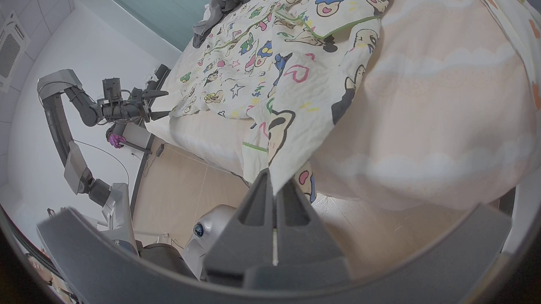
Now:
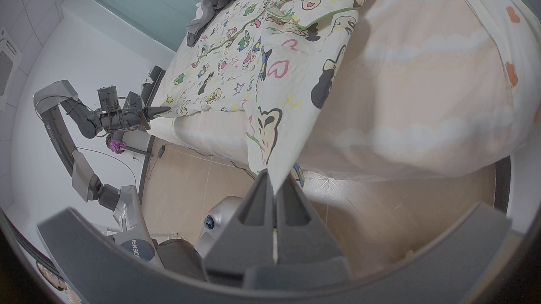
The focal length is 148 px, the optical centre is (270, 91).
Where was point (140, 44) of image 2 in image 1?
[148, 42]
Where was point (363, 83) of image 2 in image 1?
[378, 100]
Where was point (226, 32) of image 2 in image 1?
[231, 34]
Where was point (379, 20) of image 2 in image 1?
[398, 27]
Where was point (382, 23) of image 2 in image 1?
[400, 30]
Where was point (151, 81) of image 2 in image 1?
[156, 79]
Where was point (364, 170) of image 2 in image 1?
[369, 201]
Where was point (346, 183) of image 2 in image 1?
[345, 202]
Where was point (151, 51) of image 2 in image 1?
[159, 50]
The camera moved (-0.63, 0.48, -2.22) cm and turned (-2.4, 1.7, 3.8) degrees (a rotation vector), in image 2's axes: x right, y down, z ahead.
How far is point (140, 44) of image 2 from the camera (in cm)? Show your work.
Same point in image 1: (148, 42)
Lens distortion: too large to triangulate
Depth ≈ 210.3 cm
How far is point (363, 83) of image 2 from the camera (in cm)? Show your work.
Same point in image 1: (378, 100)
Lens distortion: too large to triangulate
Depth ≈ 12.0 cm
